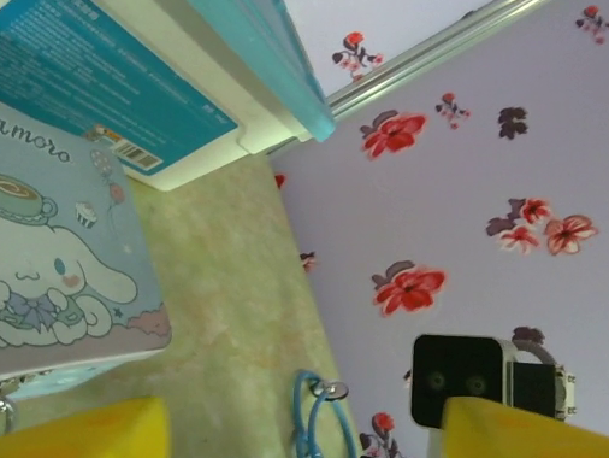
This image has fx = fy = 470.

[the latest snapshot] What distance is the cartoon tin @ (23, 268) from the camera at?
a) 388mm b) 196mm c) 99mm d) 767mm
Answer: b)
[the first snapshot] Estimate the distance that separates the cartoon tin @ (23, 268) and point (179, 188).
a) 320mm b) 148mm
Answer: a)
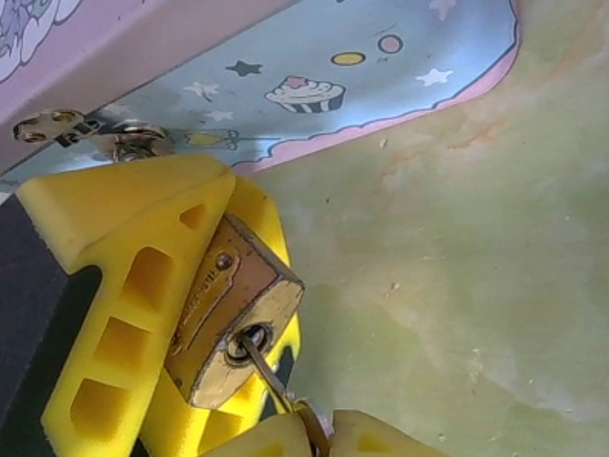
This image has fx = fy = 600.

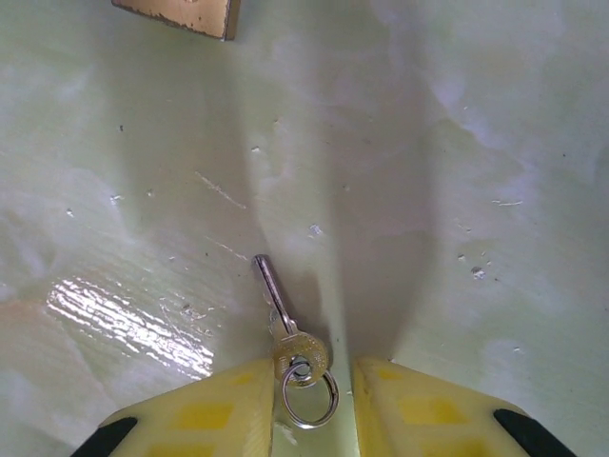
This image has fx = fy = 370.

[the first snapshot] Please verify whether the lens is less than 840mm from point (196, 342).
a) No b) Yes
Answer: b)
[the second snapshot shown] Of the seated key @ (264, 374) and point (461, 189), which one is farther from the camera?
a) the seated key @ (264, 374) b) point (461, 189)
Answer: b)
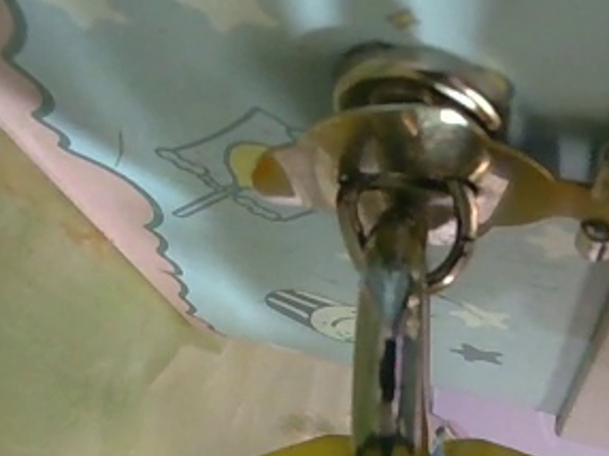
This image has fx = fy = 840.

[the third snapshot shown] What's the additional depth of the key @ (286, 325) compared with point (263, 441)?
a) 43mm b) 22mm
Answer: b)
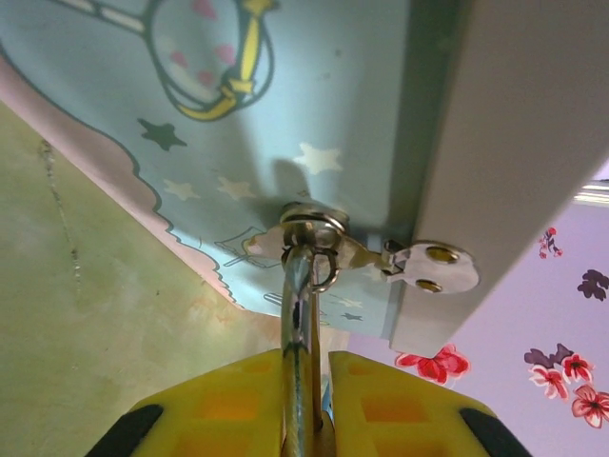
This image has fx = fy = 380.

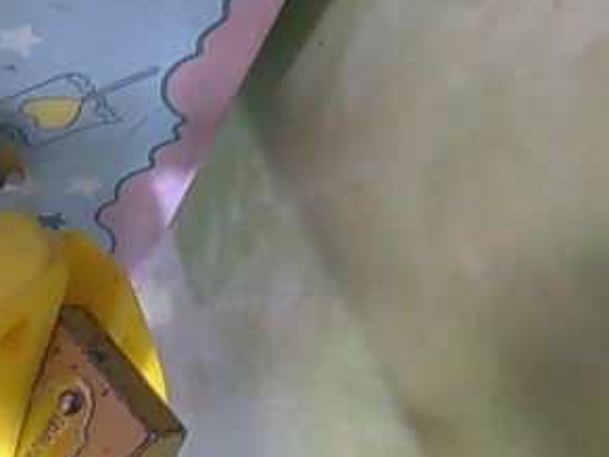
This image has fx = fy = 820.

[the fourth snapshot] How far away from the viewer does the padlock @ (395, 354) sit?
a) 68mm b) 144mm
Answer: a)
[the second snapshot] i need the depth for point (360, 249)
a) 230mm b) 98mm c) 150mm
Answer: c)
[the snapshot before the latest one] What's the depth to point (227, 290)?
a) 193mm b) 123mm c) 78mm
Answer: b)
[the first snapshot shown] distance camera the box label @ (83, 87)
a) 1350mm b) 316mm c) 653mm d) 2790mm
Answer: b)
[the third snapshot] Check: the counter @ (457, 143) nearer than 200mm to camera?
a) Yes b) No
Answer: a)
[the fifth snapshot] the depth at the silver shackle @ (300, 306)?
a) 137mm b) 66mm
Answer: b)
